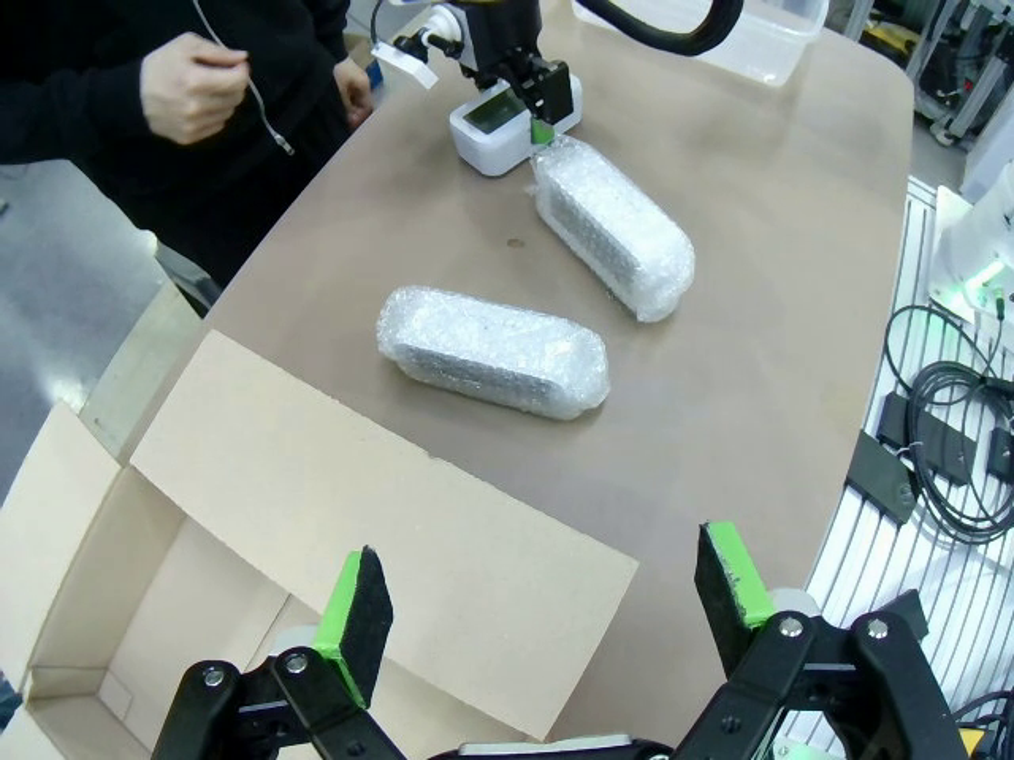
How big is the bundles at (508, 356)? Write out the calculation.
Actual span ≈ 17.7 cm
Opposite edges: (378, 324), (608, 381)
Apparent span = √((608 − 378)² + (381 − 324)²) = 237 px
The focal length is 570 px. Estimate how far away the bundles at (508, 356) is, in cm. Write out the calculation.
Depth = focal length × actual span / apparent span = 570 × 17.7 / 237 = 42.6 cm
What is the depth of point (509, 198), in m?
0.54
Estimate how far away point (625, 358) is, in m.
0.48
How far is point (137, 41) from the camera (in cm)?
41.1
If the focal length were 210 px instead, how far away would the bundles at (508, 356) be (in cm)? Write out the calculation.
Depth = focal length × actual span / apparent span = 210 × 17.7 / 237 = 15.7 cm
